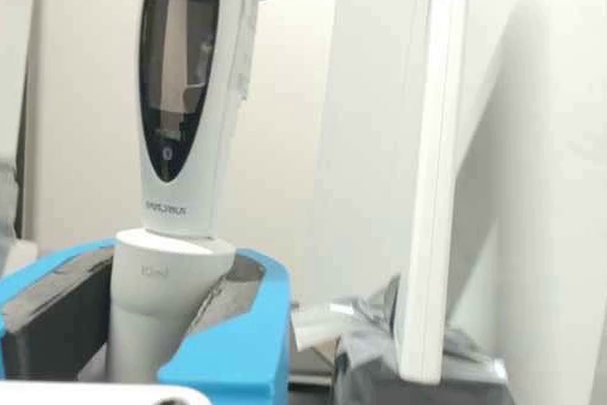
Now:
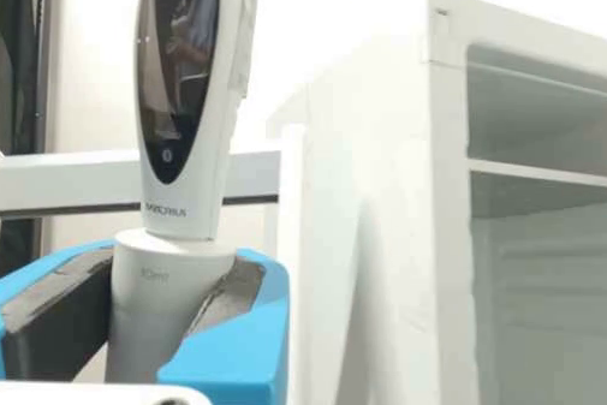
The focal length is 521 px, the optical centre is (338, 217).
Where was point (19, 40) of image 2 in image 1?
out of view
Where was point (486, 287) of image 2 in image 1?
hidden
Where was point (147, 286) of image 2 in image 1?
moved
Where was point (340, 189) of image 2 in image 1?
out of view
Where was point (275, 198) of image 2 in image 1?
out of view
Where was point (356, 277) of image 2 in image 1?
[490, 101]
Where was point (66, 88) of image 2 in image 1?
out of view
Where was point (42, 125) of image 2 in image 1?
out of view
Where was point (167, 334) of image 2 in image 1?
moved
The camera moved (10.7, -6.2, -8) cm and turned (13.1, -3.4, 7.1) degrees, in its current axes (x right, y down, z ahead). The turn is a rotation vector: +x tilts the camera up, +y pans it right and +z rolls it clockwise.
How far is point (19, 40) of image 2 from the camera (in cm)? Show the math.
Match in image 1: out of view, so can't triangulate
Estimated depth: about 150.9 cm
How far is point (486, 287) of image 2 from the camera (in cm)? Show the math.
Match in image 1: hidden, so can't triangulate
Estimated depth: about 71.4 cm
